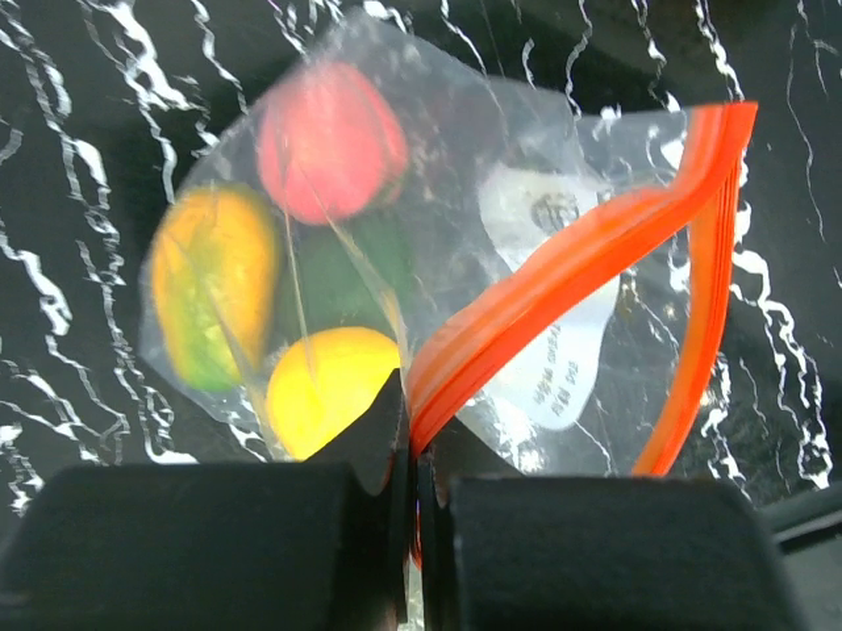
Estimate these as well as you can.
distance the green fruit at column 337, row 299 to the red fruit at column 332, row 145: 8.9 cm.
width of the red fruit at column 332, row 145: 8.5 cm.
